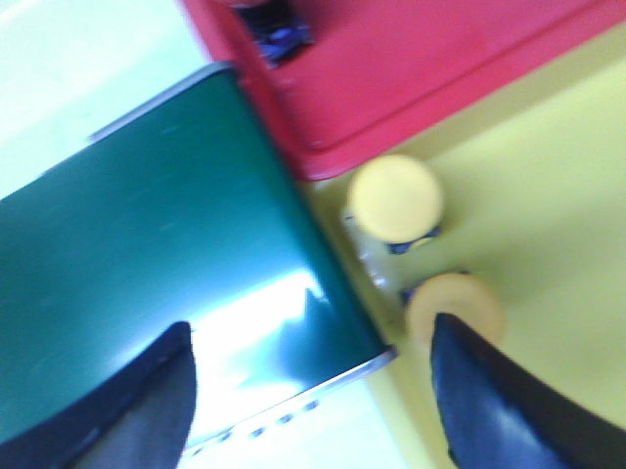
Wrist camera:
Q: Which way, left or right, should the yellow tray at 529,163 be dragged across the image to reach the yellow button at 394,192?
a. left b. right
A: a
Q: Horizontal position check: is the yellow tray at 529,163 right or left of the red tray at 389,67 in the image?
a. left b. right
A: b
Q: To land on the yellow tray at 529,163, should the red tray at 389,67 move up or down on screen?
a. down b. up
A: a
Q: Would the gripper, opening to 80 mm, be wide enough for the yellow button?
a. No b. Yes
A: b
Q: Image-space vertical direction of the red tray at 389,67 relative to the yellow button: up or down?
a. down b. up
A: b
